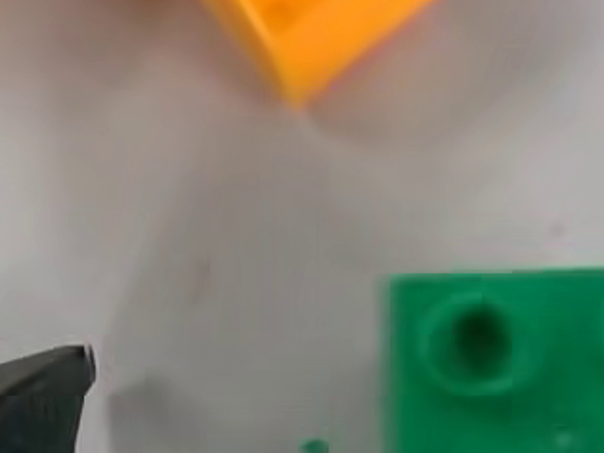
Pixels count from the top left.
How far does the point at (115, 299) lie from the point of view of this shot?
Roughly 116 millimeters.

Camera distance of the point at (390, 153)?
Its depth is about 119 millimeters.

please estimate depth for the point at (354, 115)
Looks like 122 millimeters.

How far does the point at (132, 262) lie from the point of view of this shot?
118 millimeters, roughly.

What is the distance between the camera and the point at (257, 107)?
Approximately 124 millimeters.

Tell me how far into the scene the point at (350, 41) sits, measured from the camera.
Looks like 109 millimeters.

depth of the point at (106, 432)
Estimated at 110 millimeters.

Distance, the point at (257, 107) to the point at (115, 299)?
Roughly 38 millimeters in a straight line.

